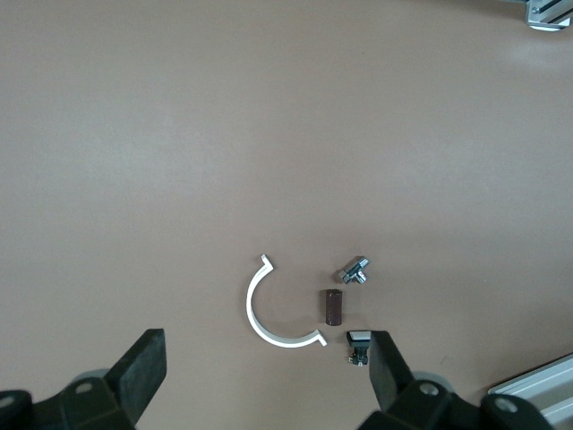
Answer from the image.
Find the depth of pixel (116,396).

11 cm

What depth does the camera see pixel (106,39) at?

58 cm

Report the depth value at pixel (124,156).

59 cm

